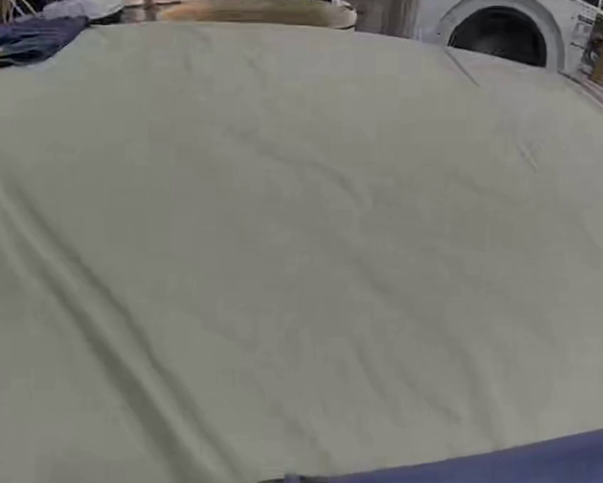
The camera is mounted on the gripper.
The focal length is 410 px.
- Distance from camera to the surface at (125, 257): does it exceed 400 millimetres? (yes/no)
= no
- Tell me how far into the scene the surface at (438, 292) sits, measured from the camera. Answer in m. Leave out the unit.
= 0.246
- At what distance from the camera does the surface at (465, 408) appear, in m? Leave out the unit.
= 0.189
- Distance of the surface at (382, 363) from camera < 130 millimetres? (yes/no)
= no
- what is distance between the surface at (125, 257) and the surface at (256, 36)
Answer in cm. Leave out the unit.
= 54.6
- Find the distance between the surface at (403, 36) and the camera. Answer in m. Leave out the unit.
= 1.159
